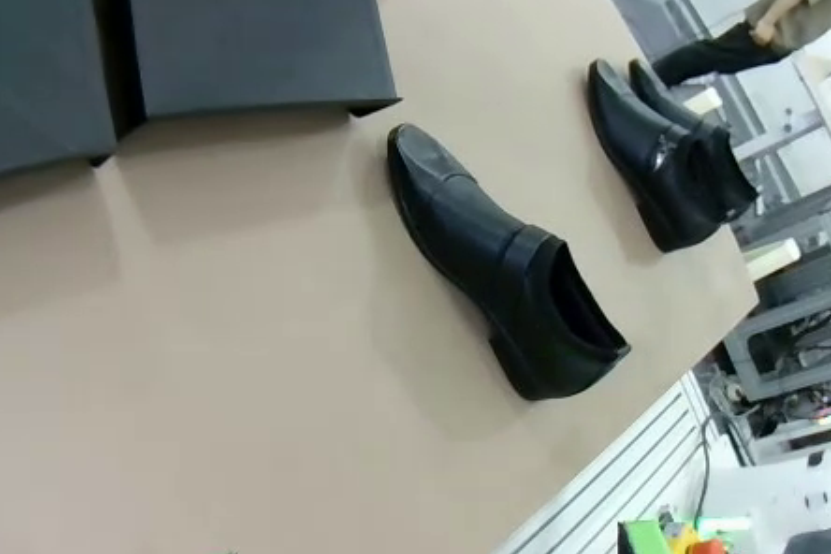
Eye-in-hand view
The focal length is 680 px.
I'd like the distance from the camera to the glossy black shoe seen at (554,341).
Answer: It's roughly 0.534m from the lens.
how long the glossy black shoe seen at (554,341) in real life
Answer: Somewhere around 0.269m.
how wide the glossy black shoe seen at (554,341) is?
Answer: Something like 0.083m.
